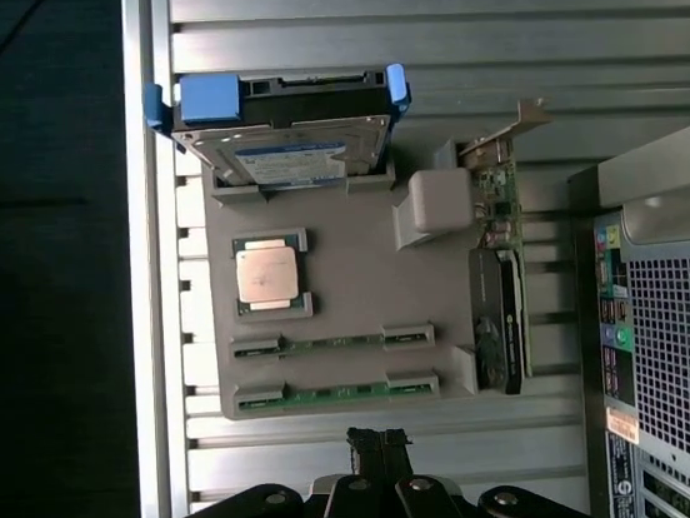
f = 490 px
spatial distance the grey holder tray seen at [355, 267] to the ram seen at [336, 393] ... 9.2 cm
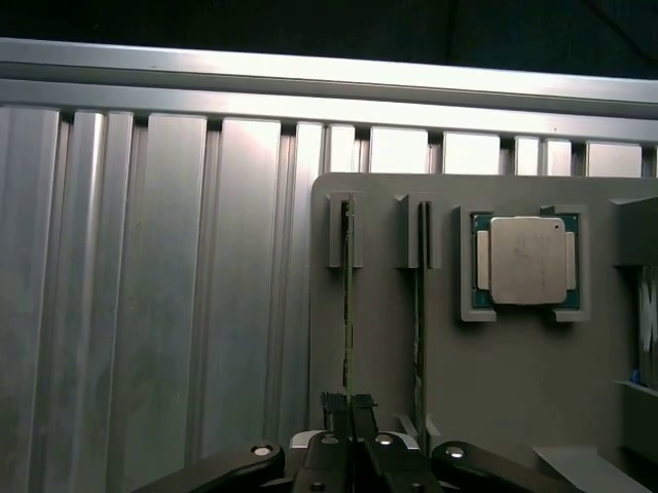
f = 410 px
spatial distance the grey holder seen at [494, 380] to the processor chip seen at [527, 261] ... 6.4 cm
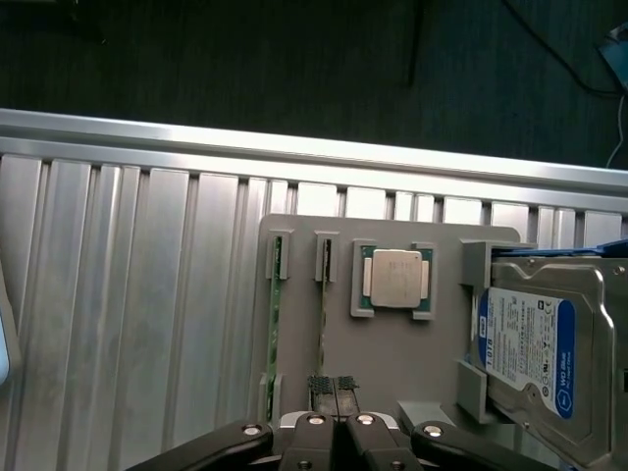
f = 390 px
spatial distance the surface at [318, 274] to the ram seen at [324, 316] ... 3.4 cm
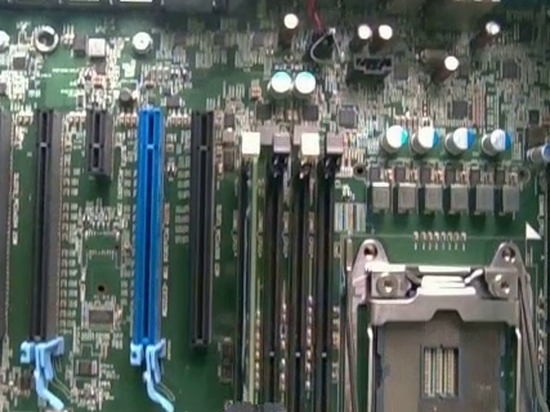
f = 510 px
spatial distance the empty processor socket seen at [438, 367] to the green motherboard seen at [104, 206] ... 14.8 cm
